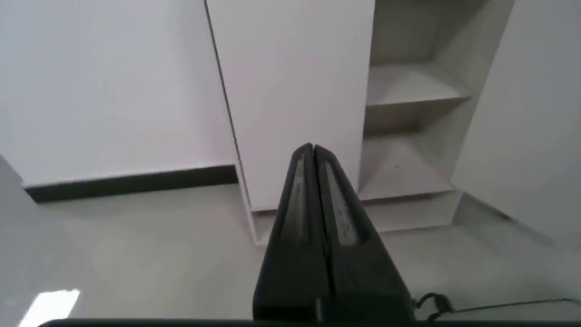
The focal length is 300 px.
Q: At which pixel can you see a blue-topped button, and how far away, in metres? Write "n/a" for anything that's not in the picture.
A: n/a
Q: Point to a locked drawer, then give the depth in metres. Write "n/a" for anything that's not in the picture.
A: n/a
